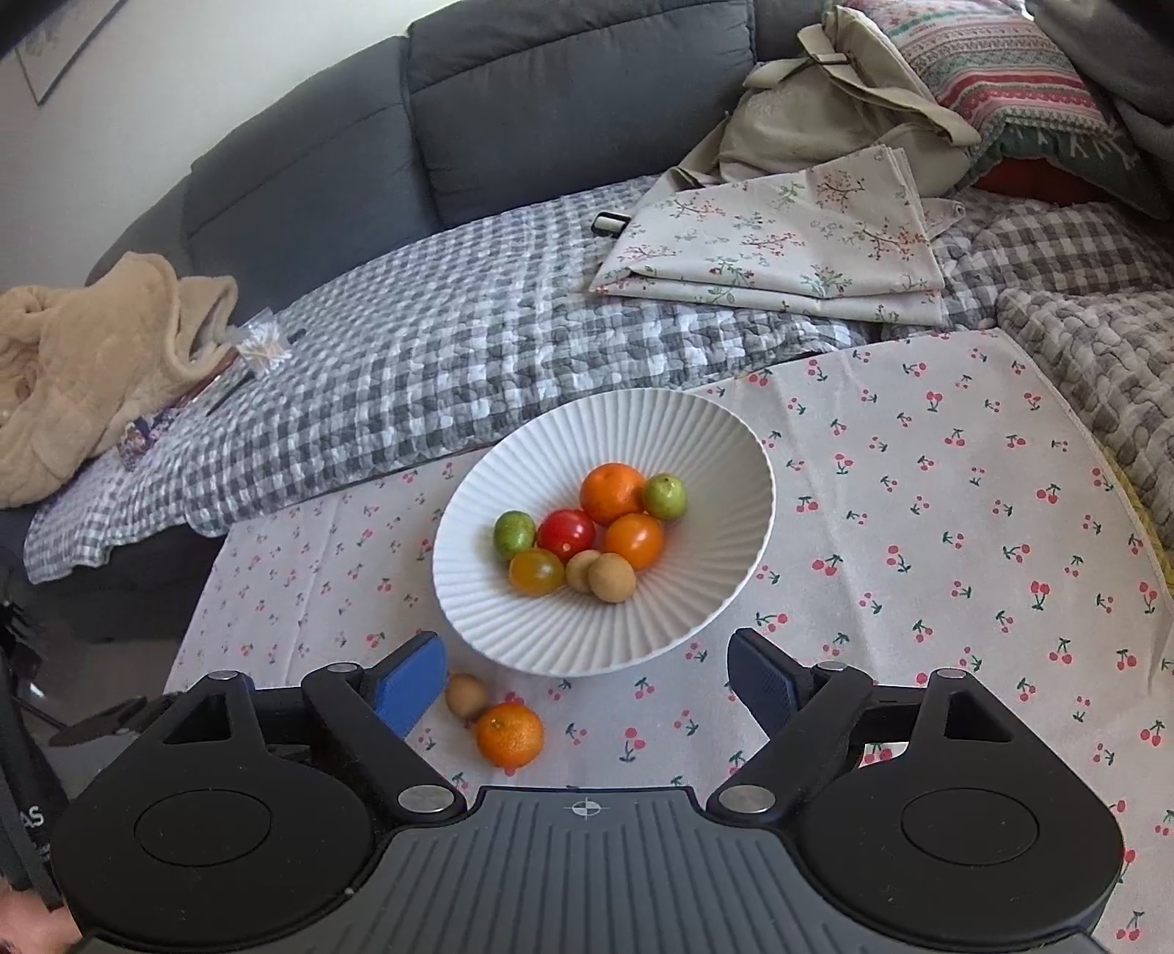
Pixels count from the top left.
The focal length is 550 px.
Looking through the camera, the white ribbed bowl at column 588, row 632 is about 29 cm away.
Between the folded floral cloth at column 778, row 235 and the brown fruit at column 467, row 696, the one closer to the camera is the brown fruit.
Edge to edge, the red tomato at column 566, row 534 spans 3 cm.
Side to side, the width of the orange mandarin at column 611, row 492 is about 4 cm.
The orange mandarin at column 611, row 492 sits 34 cm from the camera.
